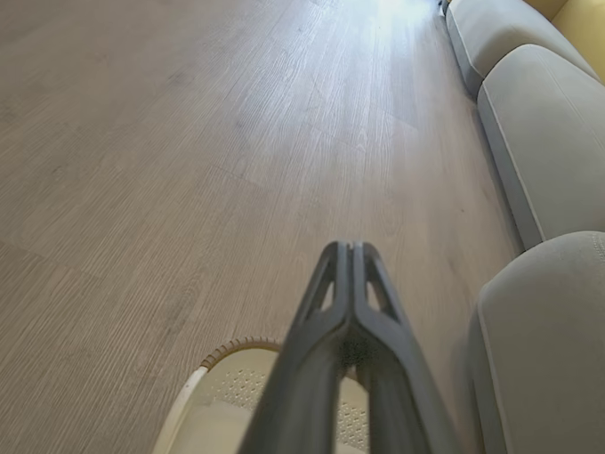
**Estimate the real-world distance between the surface at (81, 353) and the surface at (318, 220). Use millimetres. Digits only.**
450

**What depth would a depth sensor at the camera report for the surface at (592, 417)? Use millimetres. Digits only.**
444

**Need depth of the surface at (565, 99) from the camera. Use millimetres. Digits only.**
1142

**Work out how far the surface at (100, 54) is from the camera's viewpoint. Use millimetres. Digits only.**
925

**The surface at (19, 209) closer than the surface at (81, 353)? (yes/no)**
No.

